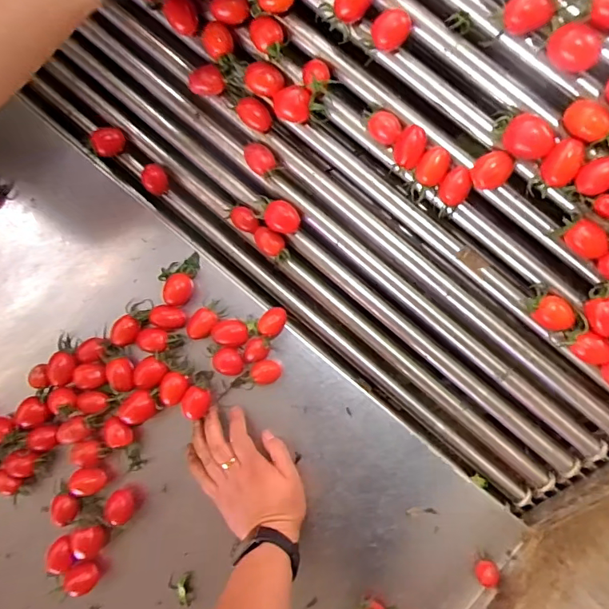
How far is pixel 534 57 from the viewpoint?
1.174 ft

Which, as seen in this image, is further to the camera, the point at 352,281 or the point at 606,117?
the point at 352,281

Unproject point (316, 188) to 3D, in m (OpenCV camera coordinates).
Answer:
(0.012, -0.116, 0.461)

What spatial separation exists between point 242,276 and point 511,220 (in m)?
0.277

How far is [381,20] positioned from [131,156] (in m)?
0.300

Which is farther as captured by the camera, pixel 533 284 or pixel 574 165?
pixel 533 284

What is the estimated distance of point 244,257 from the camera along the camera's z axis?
1.686ft

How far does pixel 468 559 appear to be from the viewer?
0.485 m

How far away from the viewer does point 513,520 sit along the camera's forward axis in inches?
18.69

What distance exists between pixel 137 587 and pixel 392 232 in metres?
0.452

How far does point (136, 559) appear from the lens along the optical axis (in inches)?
19.29

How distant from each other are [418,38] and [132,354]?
406 millimetres

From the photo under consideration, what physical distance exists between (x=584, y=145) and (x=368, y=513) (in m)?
0.393

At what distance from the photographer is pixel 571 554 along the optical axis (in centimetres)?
41.0

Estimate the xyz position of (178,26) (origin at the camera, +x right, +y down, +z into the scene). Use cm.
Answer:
(-11.6, -25.5, 42.5)

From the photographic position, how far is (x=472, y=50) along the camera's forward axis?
0.372 metres

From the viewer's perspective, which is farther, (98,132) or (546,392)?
(98,132)

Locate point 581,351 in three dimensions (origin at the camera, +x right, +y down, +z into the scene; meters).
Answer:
(0.242, 0.041, 0.404)

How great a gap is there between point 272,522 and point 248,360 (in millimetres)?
159

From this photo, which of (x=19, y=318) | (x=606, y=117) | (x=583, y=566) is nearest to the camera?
(x=606, y=117)

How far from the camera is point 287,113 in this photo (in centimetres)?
42.4

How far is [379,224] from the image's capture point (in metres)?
0.461

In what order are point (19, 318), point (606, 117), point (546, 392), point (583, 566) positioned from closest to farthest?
point (606, 117)
point (583, 566)
point (546, 392)
point (19, 318)
